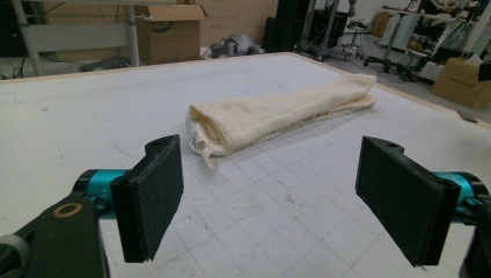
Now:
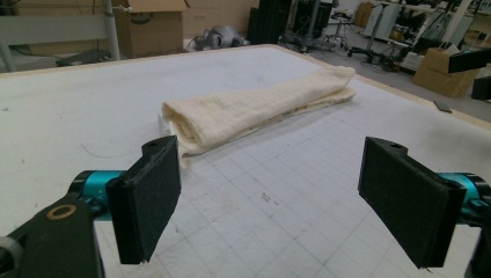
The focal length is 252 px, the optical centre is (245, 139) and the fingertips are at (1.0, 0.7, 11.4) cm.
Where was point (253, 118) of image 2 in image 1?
[276, 122]
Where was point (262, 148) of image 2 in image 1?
[285, 152]
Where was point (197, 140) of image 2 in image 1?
[223, 141]
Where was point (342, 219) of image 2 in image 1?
[367, 224]
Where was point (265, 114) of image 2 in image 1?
[288, 118]
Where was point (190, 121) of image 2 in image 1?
[216, 123]
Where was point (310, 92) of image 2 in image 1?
[332, 98]
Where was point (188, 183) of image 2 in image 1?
[215, 183]
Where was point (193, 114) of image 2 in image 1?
[219, 117]
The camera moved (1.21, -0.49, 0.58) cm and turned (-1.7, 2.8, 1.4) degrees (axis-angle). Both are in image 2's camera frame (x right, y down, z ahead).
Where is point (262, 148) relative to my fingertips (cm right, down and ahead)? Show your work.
Match in image 1: (285, 152)
Lens distortion: small
With the camera's turn undone = (285, 152) rotated by (1.7, -2.8, -1.4) degrees = (273, 144)
Disparity in x = 273 - 262 = 11 px
Pixels from centre = 273 - 245 = 28 px
Depth = (focal length * move right - pixels from centre * move ahead) / disparity = (252 * 1.21 - 28 * 0.58) / 11 = (304.92 - 16.24) / 11 = 288.68 / 11 = 26.2 cm
Right of the camera = (x - centre x) * depth / focal length = (262 - 245) * 26.2 / 252 = 1.8 cm
Down from the camera = (y - centre y) * depth / focal length = (148 - 139) * 26.2 / 252 = 0.9 cm
From the fingertips = (right, down, depth) - fingertips = (1.8, 0.9, 26.2) - (1.0, 0.7, 11.4) = (0.8, 0.2, 14.8) cm
Between the fingers? no
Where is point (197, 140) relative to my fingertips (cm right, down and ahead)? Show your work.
Match in image 1: (223, 141)
Lens distortion: small
With the camera's turn undone = (223, 141) rotated by (1.7, -2.8, -1.4) degrees = (210, 134)
Disparity in x = 210 - 197 = 13 px
Pixels from centre = 210 - 245 = -35 px
Depth = (focal length * move right - pixels from centre * move ahead) / disparity = (252 * 1.21 - (-35) * 0.58) / 13 = (304.92 - (-20.3)) / 13 = 325.22 / 13 = 25.0 cm
Right of the camera = (x - centre x) * depth / focal length = (197 - 245) * 25.0 / 252 = -4.8 cm
Down from the camera = (y - centre y) * depth / focal length = (140 - 139) * 25.0 / 252 = 0.1 cm
From the fingertips = (right, down, depth) - fingertips = (-4.8, 0.1, 25.0) - (1.0, 0.7, 11.4) = (-5.8, -0.6, 13.6) cm
Between the fingers? no
